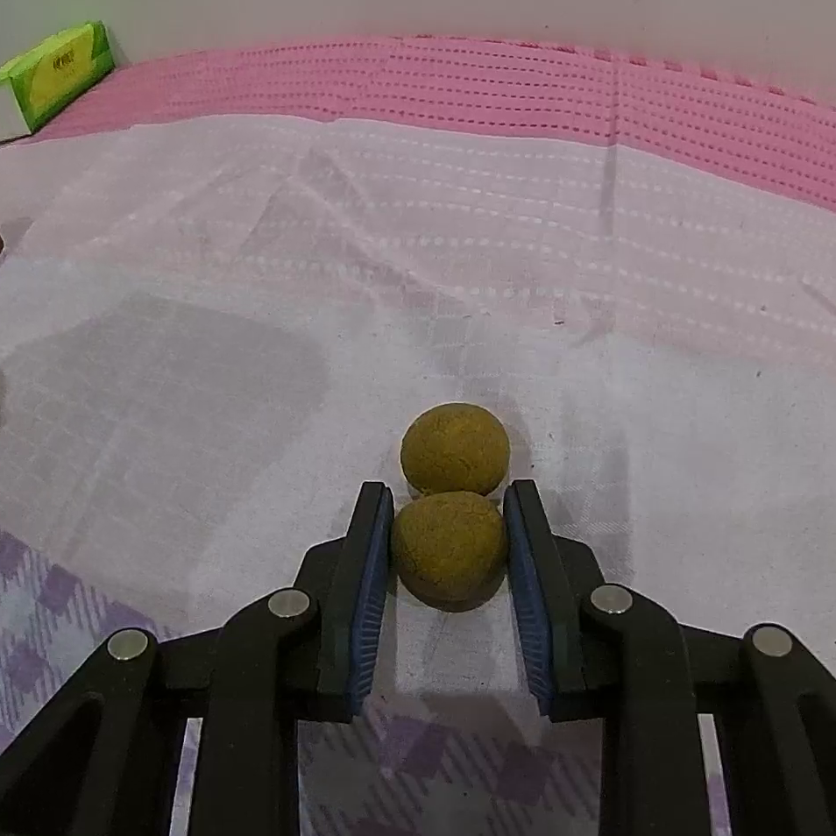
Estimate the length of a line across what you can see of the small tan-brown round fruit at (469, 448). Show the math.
True size ≈ 2.5 cm
Endpoints: (400, 447), (509, 449)
Apparent size = √((509 - 400)² + (449 - 447)²) = 109 px
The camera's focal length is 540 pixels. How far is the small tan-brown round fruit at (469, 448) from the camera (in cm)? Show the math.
Depth = focal length · true size / apparent size = 540 · 2.5 / 109 = 12.4 cm
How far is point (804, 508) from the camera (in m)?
0.120
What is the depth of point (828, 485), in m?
0.123
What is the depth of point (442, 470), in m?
0.119
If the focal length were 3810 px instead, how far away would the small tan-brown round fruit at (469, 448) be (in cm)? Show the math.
Depth = focal length · true size / apparent size = 3810 · 2.5 / 109 = 87.4 cm
